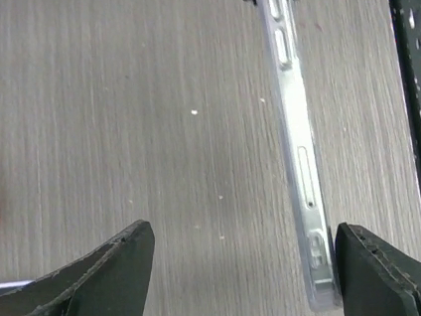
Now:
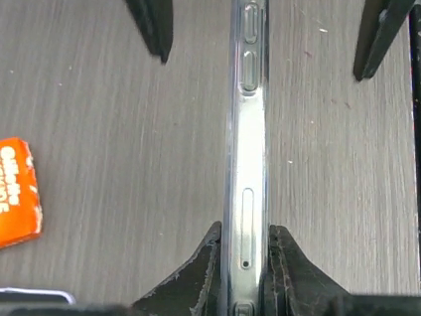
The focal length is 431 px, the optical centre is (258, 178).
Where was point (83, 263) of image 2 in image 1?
[50, 247]
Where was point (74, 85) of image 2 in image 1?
[5, 50]
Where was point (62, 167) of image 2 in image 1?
[7, 144]
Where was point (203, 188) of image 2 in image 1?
[169, 144]
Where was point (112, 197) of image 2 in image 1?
[70, 169]
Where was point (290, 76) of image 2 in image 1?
[249, 2]
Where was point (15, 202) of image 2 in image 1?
out of view
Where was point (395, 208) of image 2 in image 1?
[386, 134]
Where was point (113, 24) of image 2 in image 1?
out of view
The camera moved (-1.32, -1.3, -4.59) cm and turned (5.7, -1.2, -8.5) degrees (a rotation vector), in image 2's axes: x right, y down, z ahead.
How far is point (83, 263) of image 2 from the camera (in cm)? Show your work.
In image 1: (50, 247)
Lens distortion: small
Without the rotation = (50, 247) rotated by (-5.7, 1.2, 8.5) degrees = (46, 259)
Shift in x = 46 - 83 = -37 px
Pixels from centre = 46 - 258 = -212 px
Depth = (focal length × move right - pixels from centre × move ahead) / shift = (431 × (-1.32) - (-212) × (-4.59)) / (-37) = (-568.92 - 973.08) / (-37) = -1542 / (-37) = 41.7 cm
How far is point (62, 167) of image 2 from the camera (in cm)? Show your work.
In image 1: (7, 144)
Lens distortion: small
Without the rotation = (7, 144) rotated by (-5.7, 1.2, 8.5) degrees = (25, 152)
Shift in x = 25 - 62 = -37 px
Pixels from centre = 25 - 258 = -233 px
Depth = (focal length × move right - pixels from centre × move ahead) / shift = (431 × (-1.32) - (-233) × (-4.59)) / (-37) = (-568.92 - 1069.47) / (-37) = -1638.39 / (-37) = 44.3 cm
